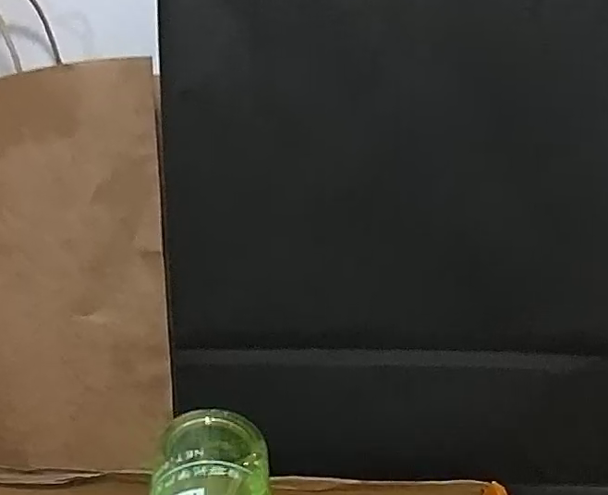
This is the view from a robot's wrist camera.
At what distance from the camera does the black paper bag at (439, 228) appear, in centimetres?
28 centimetres
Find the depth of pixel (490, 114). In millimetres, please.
276 millimetres
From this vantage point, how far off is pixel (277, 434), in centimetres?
30 centimetres
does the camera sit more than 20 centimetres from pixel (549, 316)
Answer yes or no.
yes
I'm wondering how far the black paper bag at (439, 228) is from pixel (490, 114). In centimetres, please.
5 centimetres
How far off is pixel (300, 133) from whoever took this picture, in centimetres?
28 centimetres
